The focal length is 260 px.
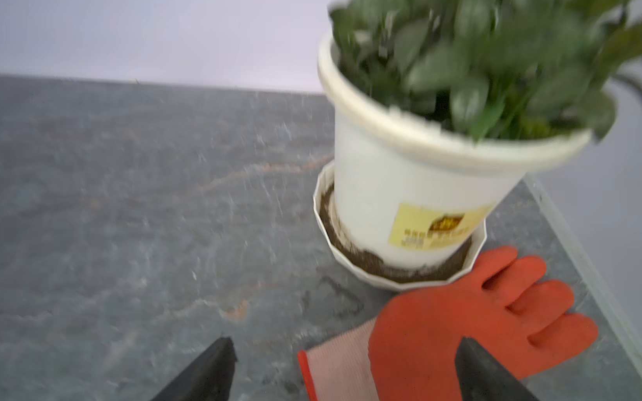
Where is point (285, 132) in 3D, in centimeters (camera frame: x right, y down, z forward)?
(-4.3, -8.1, 34.2)

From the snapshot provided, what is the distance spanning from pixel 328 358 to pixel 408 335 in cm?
5.7

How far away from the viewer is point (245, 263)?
232 millimetres

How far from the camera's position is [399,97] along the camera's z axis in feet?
0.41

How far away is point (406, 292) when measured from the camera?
202 millimetres

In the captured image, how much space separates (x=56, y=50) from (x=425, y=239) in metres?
0.55

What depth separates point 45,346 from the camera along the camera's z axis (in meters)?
0.20

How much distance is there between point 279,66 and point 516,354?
421 mm

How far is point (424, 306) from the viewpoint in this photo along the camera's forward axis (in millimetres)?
188

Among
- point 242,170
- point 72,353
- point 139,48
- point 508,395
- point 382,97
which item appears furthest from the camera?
point 139,48

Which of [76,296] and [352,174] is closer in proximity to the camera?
[352,174]

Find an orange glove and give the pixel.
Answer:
(472, 334)

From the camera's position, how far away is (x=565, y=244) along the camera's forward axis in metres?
0.24

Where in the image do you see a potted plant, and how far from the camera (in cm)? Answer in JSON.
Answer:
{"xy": [411, 204], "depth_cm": 15.4}

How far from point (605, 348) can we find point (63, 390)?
382 millimetres

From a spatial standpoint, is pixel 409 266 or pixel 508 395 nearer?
pixel 508 395

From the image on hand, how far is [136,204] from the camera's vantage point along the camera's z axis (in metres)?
0.27

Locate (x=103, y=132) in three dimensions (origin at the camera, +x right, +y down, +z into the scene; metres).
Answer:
(-0.255, -0.075, 0.337)

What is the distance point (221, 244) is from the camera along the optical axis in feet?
0.80
